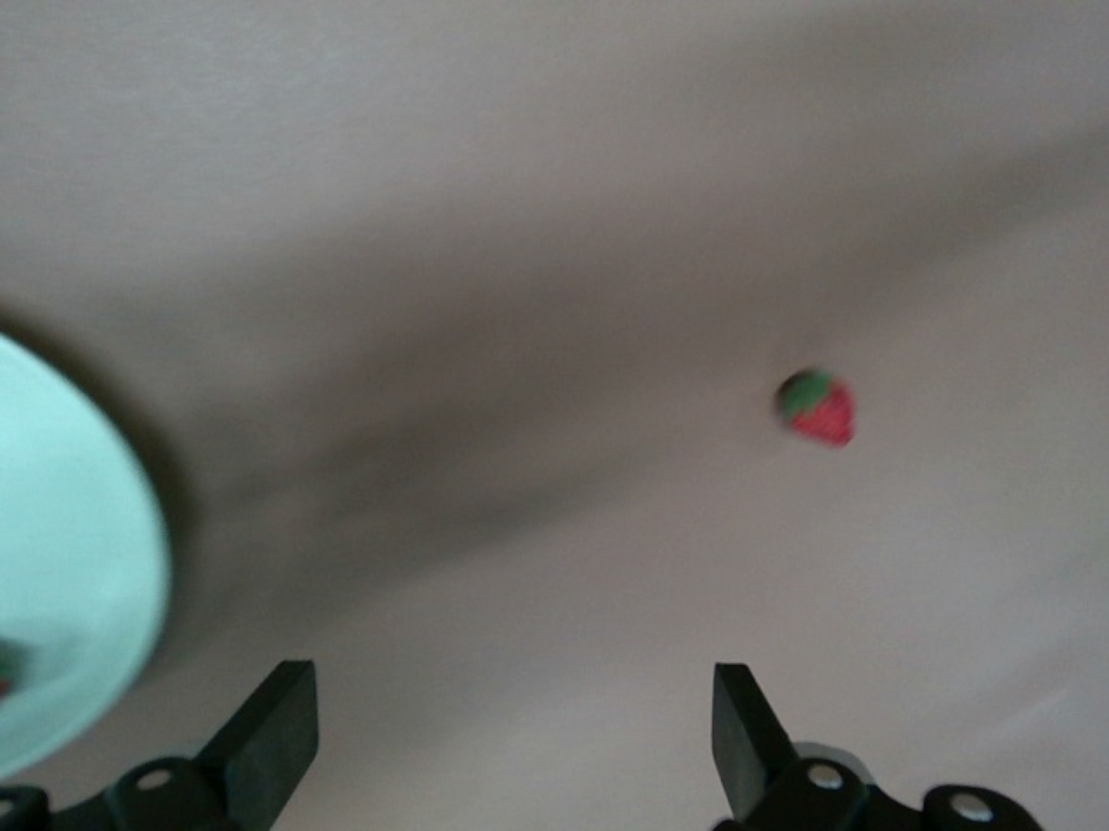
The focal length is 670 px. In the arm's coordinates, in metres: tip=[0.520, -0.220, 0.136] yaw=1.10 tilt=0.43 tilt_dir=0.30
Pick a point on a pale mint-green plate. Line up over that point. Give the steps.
Pale mint-green plate: pixel (82, 532)
Spot straight below the gripper: (435, 449)
Error right in the image ≈ -0.134 m
Error up in the image ≈ -0.010 m
Image right, in the arm's axes = (cos(yaw), sin(yaw)) = (cos(1.10), sin(1.10)) = (0.454, 0.891)
Image up, in the arm's axes = (-sin(yaw), cos(yaw)) = (-0.891, 0.454)
Move = error right * image right + error up * image up = -0.134 * (0.454, 0.891) + (-0.010) * (-0.891, 0.454) = (-0.052, -0.124) m
New position = tip + move = (0.520, -0.220) + (-0.052, -0.124) = (0.468, -0.344) m
Length of the move = sqrt((-0.052)^2 + (-0.124)^2) = 0.134 m
Lined up before moving (within 0.02 m)? 0.134 >= 0.02, so no
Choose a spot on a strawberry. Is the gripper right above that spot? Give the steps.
Strawberry: pixel (815, 399)
Spot straight below the gripper: (435, 449)
Error right in the image ≈ 0.182 m
Error up in the image ≈ 0.005 m
Image right, in the arm's axes = (cos(yaw), sin(yaw)) = (cos(1.10), sin(1.10)) = (0.454, 0.891)
Image up, in the arm's axes = (-sin(yaw), cos(yaw)) = (-0.891, 0.454)
Move = error right * image right + error up * image up = 0.182 * (0.454, 0.891) + 0.005 * (-0.891, 0.454) = (0.078, 0.164) m
New position = tip + move = (0.520, -0.220) + (0.078, 0.164) = (0.598, -0.056) m
Length of the move = sqrt(0.078^2 + 0.164^2) = 0.182 m
Lined up (within 0.02 m)? 0.182 >= 0.02, so no
